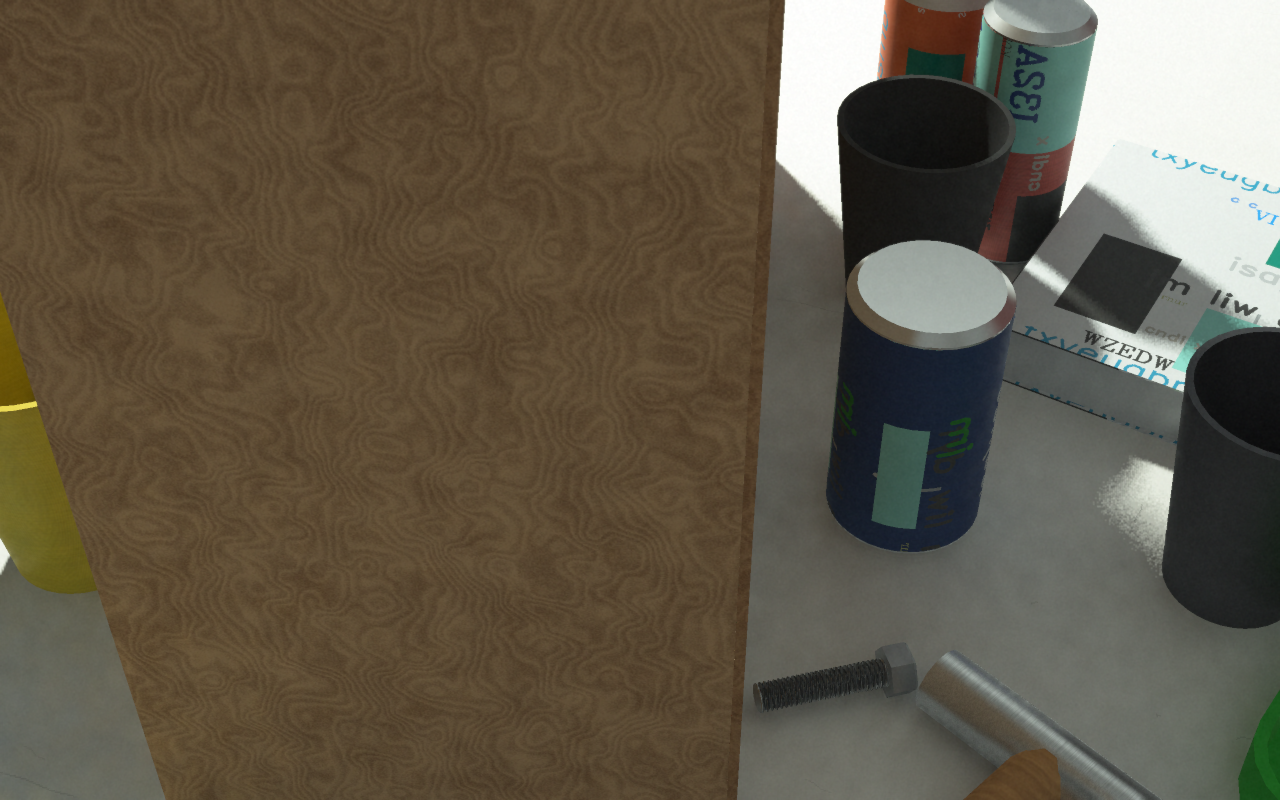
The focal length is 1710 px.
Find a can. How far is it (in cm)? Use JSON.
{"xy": [1043, 108], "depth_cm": 80.6}
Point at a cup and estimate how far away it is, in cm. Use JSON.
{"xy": [924, 140], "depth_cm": 83.2}
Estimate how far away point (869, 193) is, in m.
0.780
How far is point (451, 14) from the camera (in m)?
0.382
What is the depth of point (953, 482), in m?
0.697
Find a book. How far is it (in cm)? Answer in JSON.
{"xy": [1143, 285], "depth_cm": 81.1}
